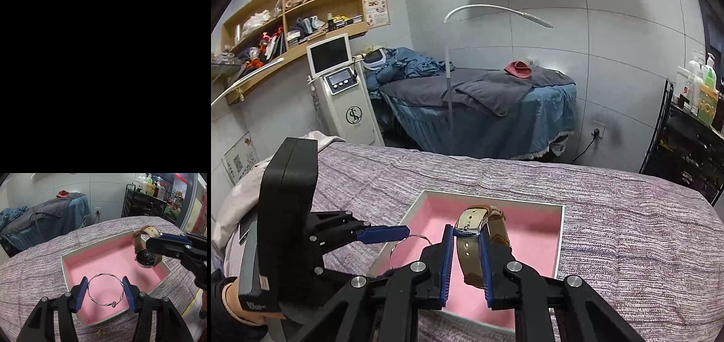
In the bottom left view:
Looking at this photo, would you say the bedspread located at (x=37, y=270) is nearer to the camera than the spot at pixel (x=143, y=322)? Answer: no
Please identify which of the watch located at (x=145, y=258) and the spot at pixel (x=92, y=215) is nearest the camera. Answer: the watch located at (x=145, y=258)
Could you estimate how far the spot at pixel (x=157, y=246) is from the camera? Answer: roughly 2.9 in
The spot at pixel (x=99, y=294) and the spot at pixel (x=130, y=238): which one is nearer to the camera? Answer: the spot at pixel (x=99, y=294)
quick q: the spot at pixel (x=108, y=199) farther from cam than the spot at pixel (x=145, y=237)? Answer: yes
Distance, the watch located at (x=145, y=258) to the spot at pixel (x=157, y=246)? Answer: roughly 1.6 in
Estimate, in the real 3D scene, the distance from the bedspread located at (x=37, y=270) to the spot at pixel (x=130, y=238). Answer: roughly 11.7 in
